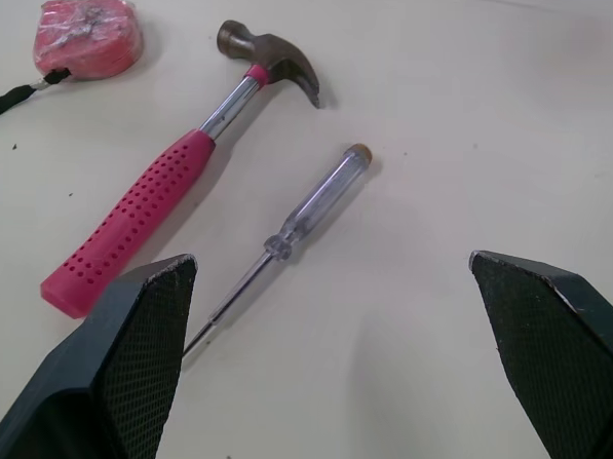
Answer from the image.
Q: What's the camera's distance to the point at (128, 54)? (Unit: centimetres) Answer in a sentence.
A: As far as I can tell, the point at (128, 54) is 23.0cm from the camera.
Q: Which of the point at (570, 417) and the point at (350, 193) is at the greater distance from the camera? Answer in a sentence.
A: Depth comparison of the point at (570, 417) and the point at (350, 193): the farther is the point at (350, 193).
Q: Depth to the point at (226, 102), please. (Unit: centimetres) Answer in a sentence.
A: The picture puts the point at (226, 102) at a depth of 20.5cm.
